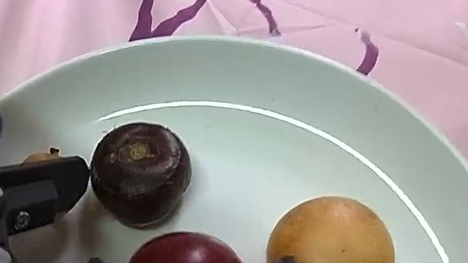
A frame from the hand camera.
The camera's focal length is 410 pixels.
- What's the actual width across the dark purple-brown fruit @ (141,164)? I need it in centimeters. No need to be exact. Answer in a sentence.
- My estimate is 4 centimeters.
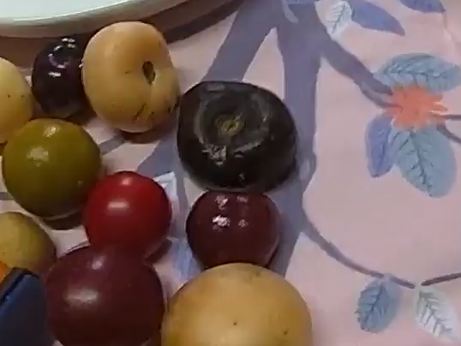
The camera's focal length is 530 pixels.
- What's the actual width across the round yellow fruit @ (128,68)? I need it in centimeters. No need to be exact. Answer in a sentence.
- My estimate is 4 centimeters.
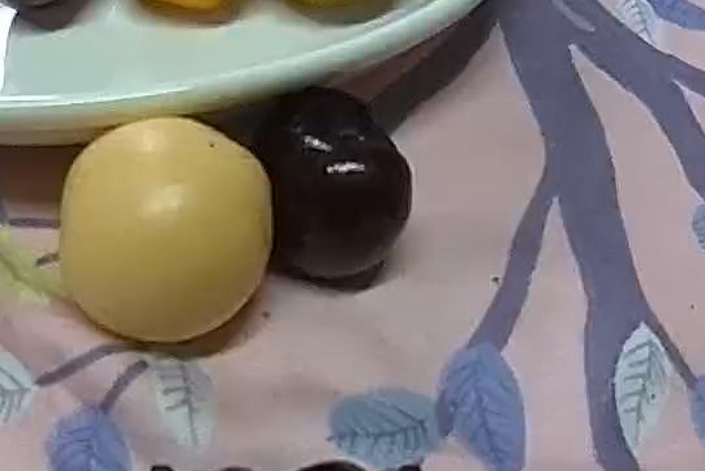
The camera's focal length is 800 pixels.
- What's the actual width across the pale yellow fruit @ (168,212)? I need it in centimeters. No need to be exact. Answer in a sentence.
- My estimate is 4 centimeters.
